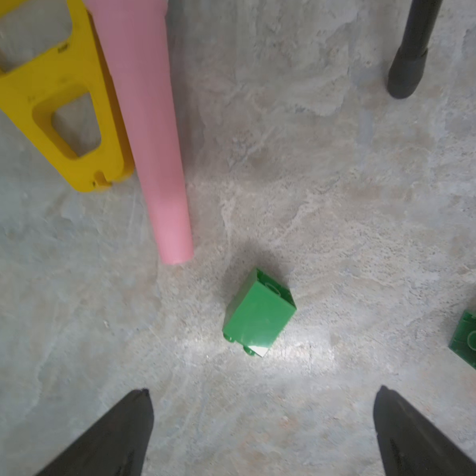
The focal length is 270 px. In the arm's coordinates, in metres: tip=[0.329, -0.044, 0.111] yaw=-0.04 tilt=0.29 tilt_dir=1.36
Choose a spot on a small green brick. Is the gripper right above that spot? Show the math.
Small green brick: at (262, 308)
Where the gripper would land: (258, 313)
Gap right in the picture ~ 0.003 m
Gap up in the picture ~ 0.002 m
Picture right, in the arm's axes = (cos(yaw), sin(yaw)) = (cos(-0.04), sin(-0.04)) = (0.999, -0.040)
Picture up, in the arm's axes = (-sin(yaw), cos(yaw)) = (0.040, 0.999)
Move = gap right * picture right + gap up * picture up = 0.003 * (0.999, -0.040) + 0.002 * (0.040, 0.999) = (0.003, 0.002) m
Target = tip + move = (0.329, -0.044) + (0.003, 0.002) = (0.332, -0.042) m
Distance to move = sqrt(0.003**2 + 0.002**2) = 0.004 m
Lined up (within 0.02 m)? 0.004 < 0.02, so yes
